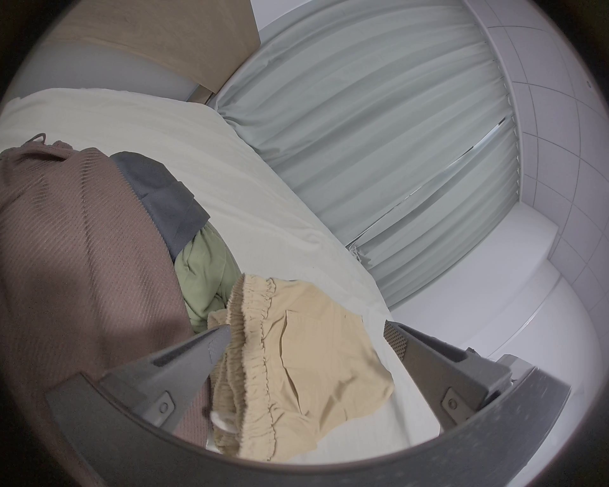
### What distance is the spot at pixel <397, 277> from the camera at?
That's 65.0 in.

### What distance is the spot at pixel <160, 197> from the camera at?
That's 5.1 in.

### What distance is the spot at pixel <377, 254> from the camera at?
That's 57.5 in.

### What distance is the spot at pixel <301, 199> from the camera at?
That's 44.8 in.

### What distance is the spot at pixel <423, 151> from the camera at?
That's 37.4 in.

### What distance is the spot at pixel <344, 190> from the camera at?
That's 43.7 in.

